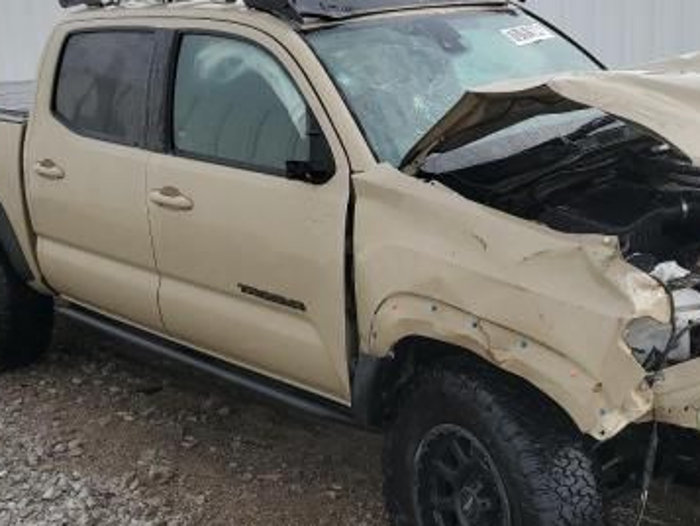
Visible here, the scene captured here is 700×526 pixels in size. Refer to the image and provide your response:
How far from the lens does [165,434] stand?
5.00m

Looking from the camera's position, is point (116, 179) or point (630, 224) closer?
point (630, 224)

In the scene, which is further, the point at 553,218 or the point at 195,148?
the point at 195,148

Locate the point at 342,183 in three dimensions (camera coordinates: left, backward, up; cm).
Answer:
(3, -360, 26)

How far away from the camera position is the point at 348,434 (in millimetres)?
4867

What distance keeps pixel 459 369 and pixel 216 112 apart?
1.53 metres

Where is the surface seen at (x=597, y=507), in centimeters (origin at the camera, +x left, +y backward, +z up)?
(-71, -307, -70)

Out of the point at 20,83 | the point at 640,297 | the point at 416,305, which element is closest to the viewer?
the point at 640,297

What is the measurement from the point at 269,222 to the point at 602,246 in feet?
4.46

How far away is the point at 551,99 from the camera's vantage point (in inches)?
128

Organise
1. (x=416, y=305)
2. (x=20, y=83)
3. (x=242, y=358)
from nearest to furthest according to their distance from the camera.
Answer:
(x=416, y=305), (x=242, y=358), (x=20, y=83)

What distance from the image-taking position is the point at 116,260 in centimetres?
473

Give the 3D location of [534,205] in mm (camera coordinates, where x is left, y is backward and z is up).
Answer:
(-574, -3345, 180)

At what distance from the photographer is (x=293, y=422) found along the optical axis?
16.5 feet

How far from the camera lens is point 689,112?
118 inches

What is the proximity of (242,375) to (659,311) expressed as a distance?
6.28 feet

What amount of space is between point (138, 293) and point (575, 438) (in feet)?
7.28

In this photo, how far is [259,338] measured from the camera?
4.06m

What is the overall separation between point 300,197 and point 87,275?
1.60m

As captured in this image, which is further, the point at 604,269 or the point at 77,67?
the point at 77,67

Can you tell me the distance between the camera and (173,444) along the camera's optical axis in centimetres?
489

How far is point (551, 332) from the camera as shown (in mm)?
2948

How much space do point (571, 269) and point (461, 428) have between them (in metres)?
0.64
